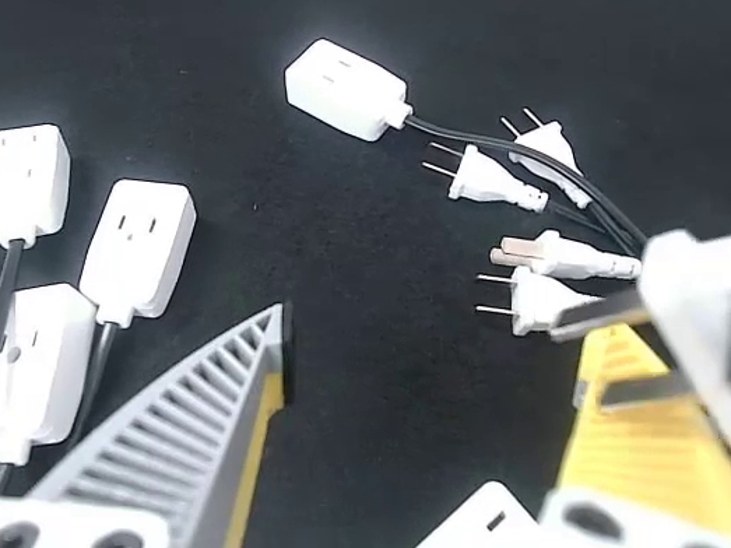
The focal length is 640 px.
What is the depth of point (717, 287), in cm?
7.1
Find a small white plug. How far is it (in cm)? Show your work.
Position in the image: (554, 256)
Edge pixels: (562, 277), (570, 240)
Size in pixels = sqrt((570 - 562)**2 + (277 - 240)**2) = 38 px
Actual size ~ 1.4 cm
Depth = focal length * actual size / size in pixels = 640 * 1.4 / 38 = 23.6 cm
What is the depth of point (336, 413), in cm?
21.3
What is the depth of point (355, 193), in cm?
26.4
